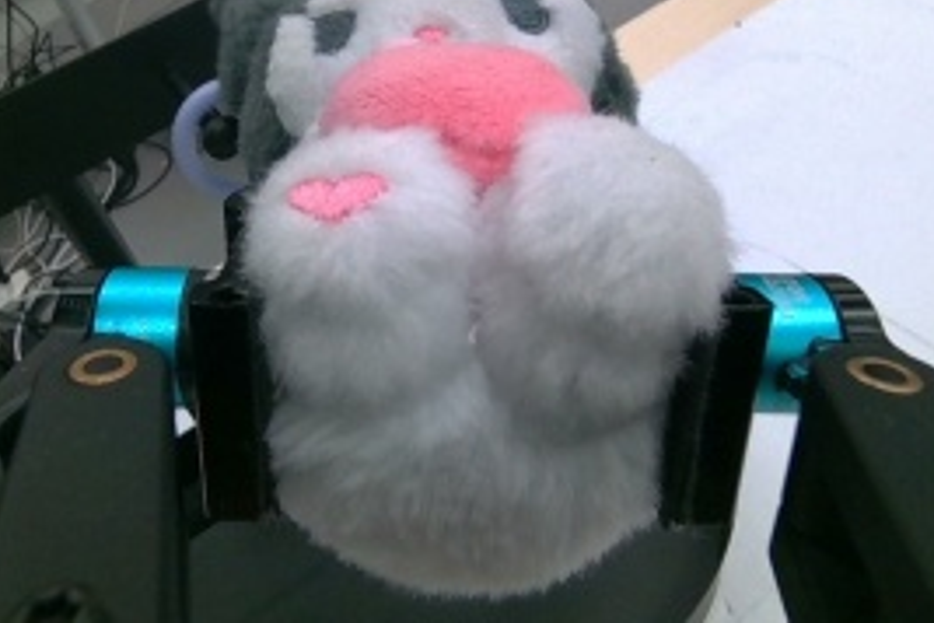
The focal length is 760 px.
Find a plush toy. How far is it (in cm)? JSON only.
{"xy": [487, 253], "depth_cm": 6.5}
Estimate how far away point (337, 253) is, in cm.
6.3
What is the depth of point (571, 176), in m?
0.064
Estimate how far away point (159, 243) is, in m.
1.393
